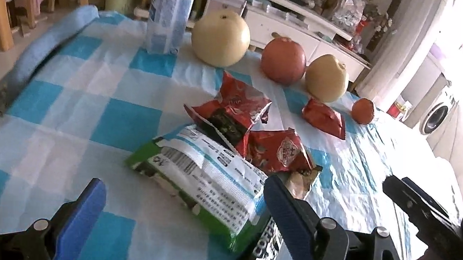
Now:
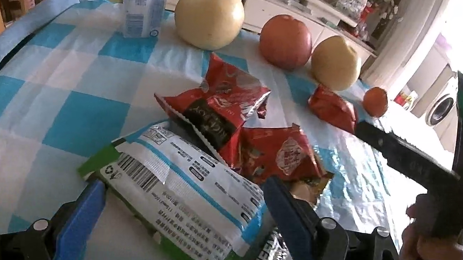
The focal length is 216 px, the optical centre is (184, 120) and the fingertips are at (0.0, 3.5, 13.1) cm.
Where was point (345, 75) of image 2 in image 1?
[334, 89]
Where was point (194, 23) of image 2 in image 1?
[209, 45]
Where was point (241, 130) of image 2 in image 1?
[250, 132]
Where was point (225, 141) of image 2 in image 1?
[239, 140]
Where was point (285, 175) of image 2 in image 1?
[284, 166]
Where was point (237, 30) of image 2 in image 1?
[244, 51]
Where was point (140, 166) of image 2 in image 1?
[182, 155]
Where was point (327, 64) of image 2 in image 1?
[319, 80]
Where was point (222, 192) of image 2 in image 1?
[240, 175]
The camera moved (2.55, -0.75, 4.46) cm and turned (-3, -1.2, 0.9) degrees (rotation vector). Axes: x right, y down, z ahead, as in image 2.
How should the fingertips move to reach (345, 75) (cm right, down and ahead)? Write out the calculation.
Match in image 1: (334, 89)
Lens distortion: too large to triangulate
Depth ≈ 23.1 cm
Right of the camera ≈ 22.2 cm
Down from the camera ≈ -6.2 cm
Offset = (right, down, depth) - fingertips = (22.2, -6.2, 23.1) - (0.0, 3.5, 13.1) = (22.2, -9.7, 10.0) cm
Would closing now pinch that exact spot? no
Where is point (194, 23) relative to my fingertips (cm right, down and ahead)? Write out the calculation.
Match in image 1: (209, 45)
Lens distortion: small
Corrected for the turn = (209, 45) rotated by (3, 1.2, -0.9) degrees = (213, 31)
Shift in x = 213 - 194 = 19 px
Pixels from centre = 213 - 184 = 29 px
Depth = (focal length * move right - pixels from centre * move ahead) / shift = (216 * 2.55 - 29 * 4.46) / 19 = (550.8 - 129.34) / 19 = 421.46 / 19 = 22.2 cm
Right of the camera ≈ 1.1 cm
Down from the camera ≈ -10.8 cm
Offset = (right, down, depth) - fingertips = (1.1, -10.8, 22.2) - (0.0, 3.5, 13.1) = (1.1, -14.3, 9.1) cm
Would closing now pinch that exact spot? no
